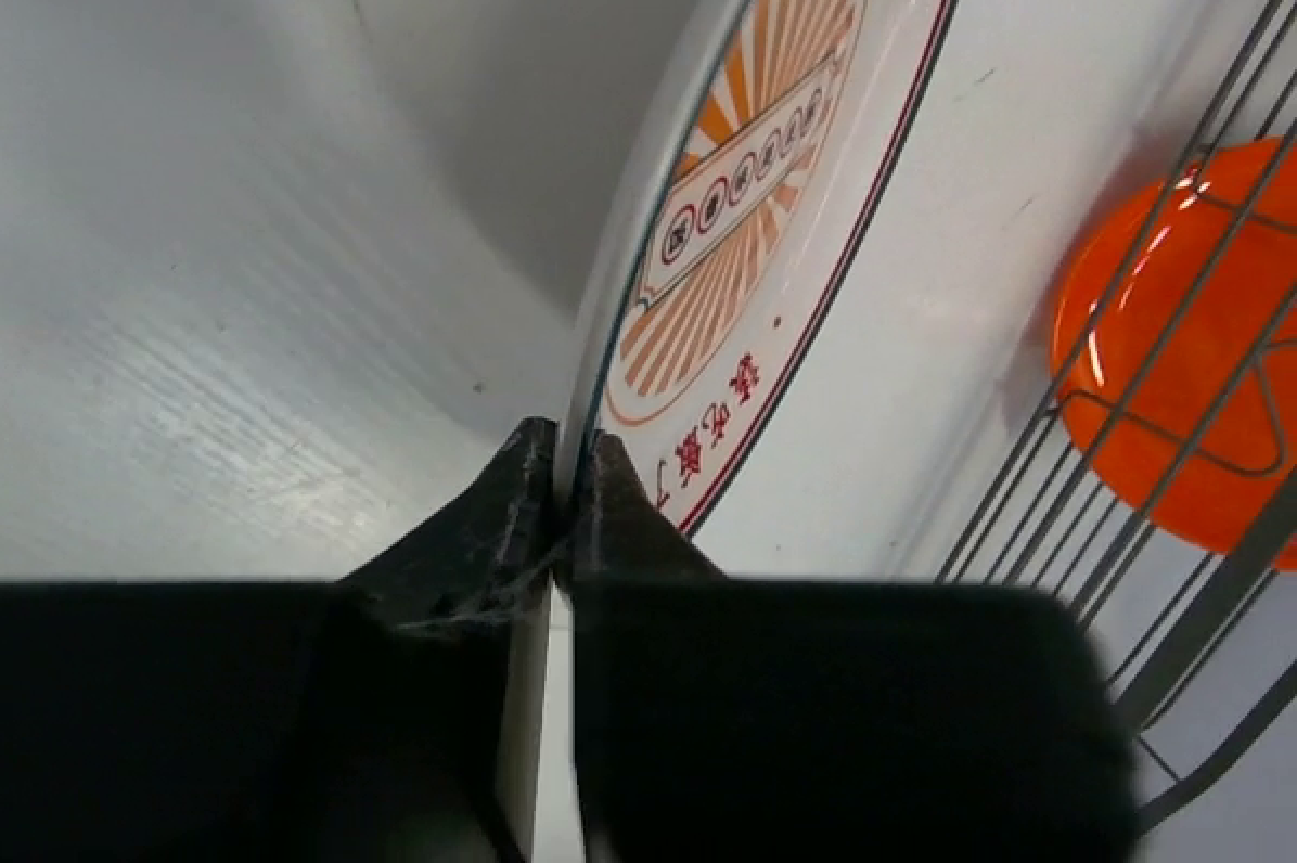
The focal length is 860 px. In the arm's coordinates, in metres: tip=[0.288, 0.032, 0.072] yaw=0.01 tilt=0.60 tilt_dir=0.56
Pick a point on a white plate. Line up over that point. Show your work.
White plate: pixel (764, 157)
Where the gripper would land: (440, 293)
Gap right in the image ≈ 0.059 m
Gap up in the image ≈ 0.034 m
Image right, in the arm's axes = (cos(yaw), sin(yaw)) = (cos(0.01), sin(0.01)) = (1.000, 0.010)
Image up, in the arm's axes = (-sin(yaw), cos(yaw)) = (-0.010, 1.000)
Move = gap right × image right + gap up × image up = 0.059 × (1.000, 0.010) + 0.034 × (-0.010, 1.000) = (0.059, 0.035) m
Goal = tip + move = (0.288, 0.032) + (0.059, 0.035) = (0.347, 0.067) m
Length of the move = √(0.059² + 0.035²) = 0.069 m
Lined up before the move (within 0.02 m)? 0.069 ≥ 0.02, so no
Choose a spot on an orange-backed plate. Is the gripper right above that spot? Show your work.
Orange-backed plate: pixel (1222, 484)
Where the gripper would land: (440, 293)
Gap right in the image ≈ 0.288 m
Gap up in the image ≈ -0.134 m
Image right, in the arm's axes = (cos(yaw), sin(yaw)) = (cos(0.01), sin(0.01)) = (1.000, 0.010)
Image up, in the arm's axes = (-sin(yaw), cos(yaw)) = (-0.010, 1.000)
Move = gap right × image right + gap up × image up = 0.288 × (1.000, 0.010) + (-0.134) × (-0.010, 1.000) = (0.289, -0.131) m
Goal = tip + move = (0.288, 0.032) + (0.289, -0.131) = (0.577, -0.099) m
Length of the move = √(0.289² + (-0.131)²) = 0.317 m
Lined up (within 0.02 m)? 0.317 ≥ 0.02, so no
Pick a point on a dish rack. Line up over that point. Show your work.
Dish rack: pixel (1044, 510)
Where the gripper would land: (440, 293)
Gap right in the image ≈ 0.307 m
Gap up in the image ≈ -0.214 m
Image right, in the arm's axes = (cos(yaw), sin(yaw)) = (cos(0.01), sin(0.01)) = (1.000, 0.010)
Image up, in the arm's axes = (-sin(yaw), cos(yaw)) = (-0.010, 1.000)
Move = gap right × image right + gap up × image up = 0.307 × (1.000, 0.010) + (-0.214) × (-0.010, 1.000) = (0.309, -0.211) m
Goal = tip + move = (0.288, 0.032) + (0.309, -0.211) = (0.597, -0.179) m
Length of the move = √(0.309² + (-0.211)²) = 0.374 m
Lined up before the move (within 0.02 m)? 0.374 ≥ 0.02, so no
